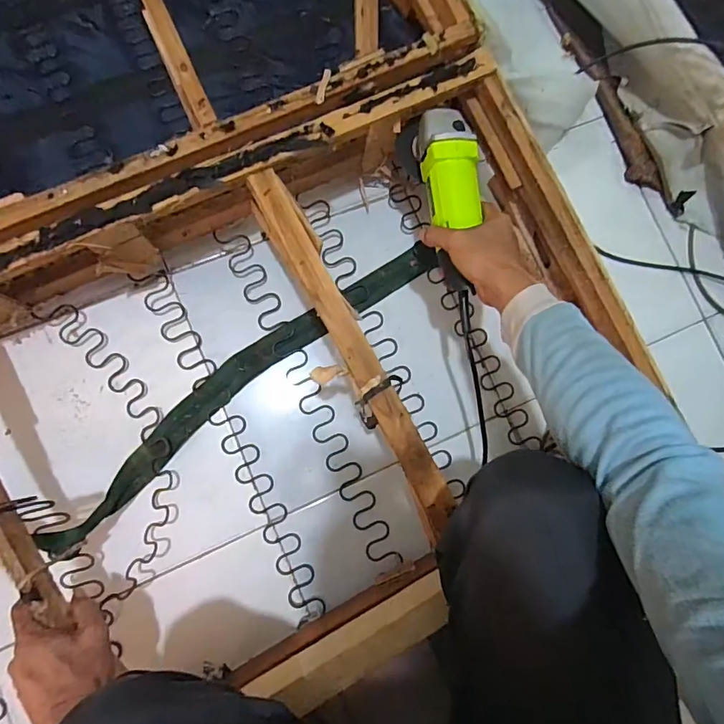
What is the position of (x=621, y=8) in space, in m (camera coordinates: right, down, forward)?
(0.413, -0.561, 0.740)

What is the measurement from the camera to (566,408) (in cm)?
41.9

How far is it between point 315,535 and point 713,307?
2.494ft

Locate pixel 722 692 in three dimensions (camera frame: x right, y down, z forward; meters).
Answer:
(0.165, 0.152, 0.214)

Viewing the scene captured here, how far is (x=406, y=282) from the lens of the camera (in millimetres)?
746

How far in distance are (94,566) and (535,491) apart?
58.7cm

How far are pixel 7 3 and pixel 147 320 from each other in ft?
1.870

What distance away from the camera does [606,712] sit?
0.351 m

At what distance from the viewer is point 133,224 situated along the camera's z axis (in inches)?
21.55

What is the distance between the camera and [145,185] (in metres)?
0.548

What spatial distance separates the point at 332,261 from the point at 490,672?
1.842ft

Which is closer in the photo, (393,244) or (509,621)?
(509,621)

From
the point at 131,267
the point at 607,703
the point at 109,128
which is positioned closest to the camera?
the point at 607,703

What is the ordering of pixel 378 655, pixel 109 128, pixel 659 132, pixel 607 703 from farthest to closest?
pixel 659 132, pixel 109 128, pixel 378 655, pixel 607 703

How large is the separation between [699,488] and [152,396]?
0.644 meters

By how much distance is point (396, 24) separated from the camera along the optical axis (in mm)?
741

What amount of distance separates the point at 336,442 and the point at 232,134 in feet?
1.439

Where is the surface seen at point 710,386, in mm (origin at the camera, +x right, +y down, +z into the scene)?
(610, 43, 816)

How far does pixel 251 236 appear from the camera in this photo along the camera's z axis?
0.702 metres

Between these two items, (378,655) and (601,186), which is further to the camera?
(601,186)

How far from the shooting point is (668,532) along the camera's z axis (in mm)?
289

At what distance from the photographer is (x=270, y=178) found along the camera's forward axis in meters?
0.572

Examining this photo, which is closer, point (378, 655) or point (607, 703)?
point (607, 703)
